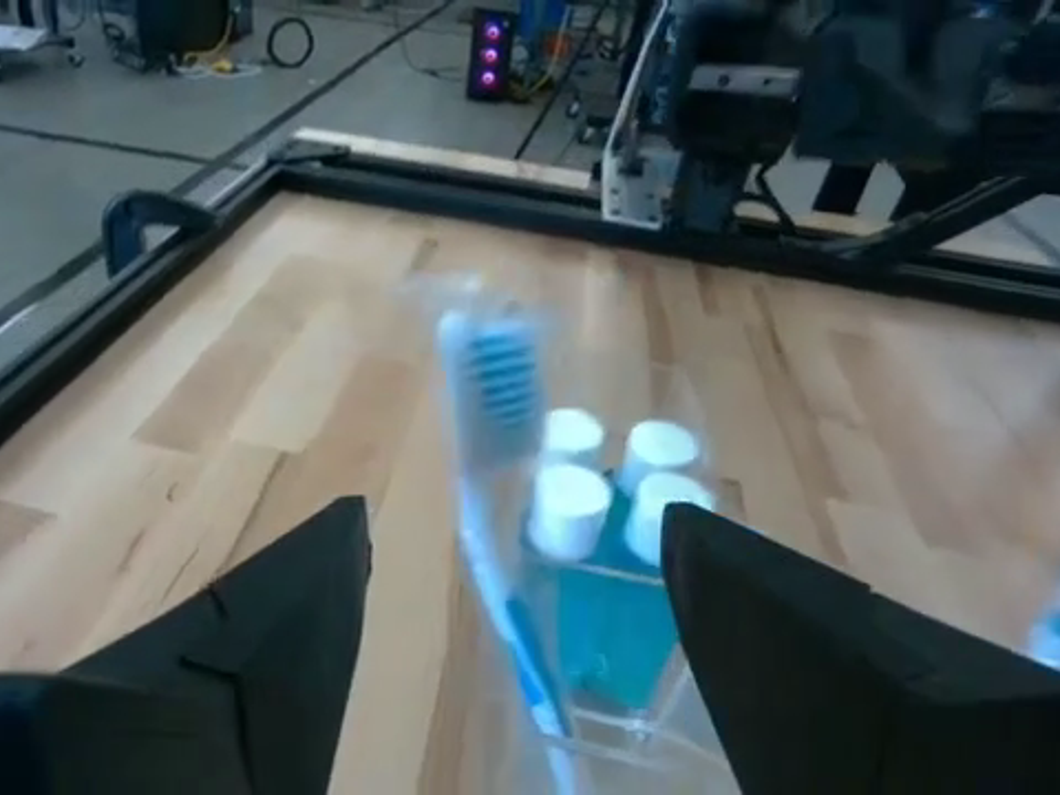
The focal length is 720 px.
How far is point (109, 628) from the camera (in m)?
0.267
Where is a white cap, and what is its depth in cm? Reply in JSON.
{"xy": [570, 489], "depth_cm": 21.4}
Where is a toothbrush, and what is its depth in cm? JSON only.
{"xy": [486, 345], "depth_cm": 11.8}
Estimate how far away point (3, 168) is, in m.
2.677
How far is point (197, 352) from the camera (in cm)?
41.7
